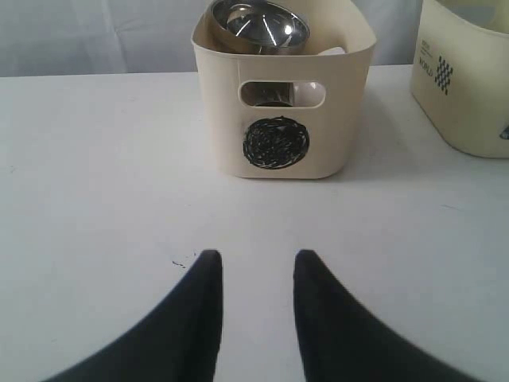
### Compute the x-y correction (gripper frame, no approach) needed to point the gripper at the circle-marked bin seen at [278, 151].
2.4 cm to the right, 4.3 cm down

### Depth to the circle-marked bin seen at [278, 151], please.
38.4 cm

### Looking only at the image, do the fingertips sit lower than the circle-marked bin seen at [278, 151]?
yes

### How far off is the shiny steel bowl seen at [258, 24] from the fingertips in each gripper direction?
0.5 cm to the right, 7.4 cm up, 41.7 cm forward

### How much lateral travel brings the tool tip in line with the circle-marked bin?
2.4 cm to the right

